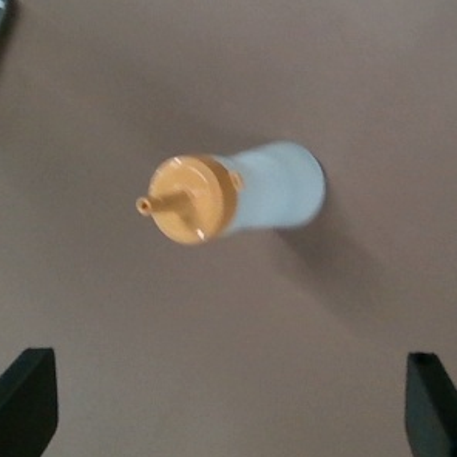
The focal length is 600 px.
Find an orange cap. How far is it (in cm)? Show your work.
Location: (190, 203)
Edges: (166, 236), (216, 161)
Size in pixels = √((216 - 166)² + (236 - 161)²) = 90 px
Actual size ≈ 5.6 cm
Depth = focal length × actual size / size in pixels = 600 × 5.6 / 90 = 37.3 cm
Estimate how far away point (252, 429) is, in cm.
52.2
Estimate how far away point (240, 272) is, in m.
0.525
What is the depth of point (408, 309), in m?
0.465
